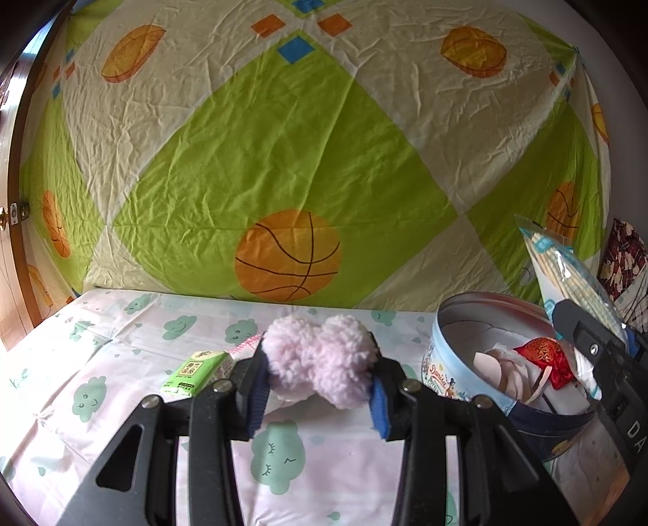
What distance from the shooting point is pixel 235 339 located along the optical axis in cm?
30.3

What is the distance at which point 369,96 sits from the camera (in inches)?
9.64

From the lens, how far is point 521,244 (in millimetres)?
342

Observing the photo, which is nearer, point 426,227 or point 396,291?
point 426,227

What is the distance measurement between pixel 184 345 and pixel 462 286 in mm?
442

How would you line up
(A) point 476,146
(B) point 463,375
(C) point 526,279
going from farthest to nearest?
1. (C) point 526,279
2. (A) point 476,146
3. (B) point 463,375

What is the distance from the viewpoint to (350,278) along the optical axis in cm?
36.5

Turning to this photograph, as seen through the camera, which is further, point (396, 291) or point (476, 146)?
point (396, 291)

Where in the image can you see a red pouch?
(540, 352)

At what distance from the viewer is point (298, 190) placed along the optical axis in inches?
11.44

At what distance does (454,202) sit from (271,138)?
26.2 centimetres

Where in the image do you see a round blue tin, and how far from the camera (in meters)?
[446,356], 0.198 meters

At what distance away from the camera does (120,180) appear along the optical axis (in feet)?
0.899

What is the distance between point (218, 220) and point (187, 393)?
0.725ft

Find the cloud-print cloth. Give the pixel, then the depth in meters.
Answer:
[122, 364], 0.214 meters

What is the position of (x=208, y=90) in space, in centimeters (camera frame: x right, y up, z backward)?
(-14.3, 24.7, -23.5)

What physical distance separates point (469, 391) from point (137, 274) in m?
0.493

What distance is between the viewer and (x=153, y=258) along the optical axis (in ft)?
1.086

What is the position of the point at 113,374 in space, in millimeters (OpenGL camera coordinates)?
(-234, -113, -196)

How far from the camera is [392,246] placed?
1.106 feet

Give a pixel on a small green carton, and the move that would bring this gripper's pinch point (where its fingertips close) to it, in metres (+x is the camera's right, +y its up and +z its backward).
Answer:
[199, 370], offset (-0.106, -0.050, -0.063)
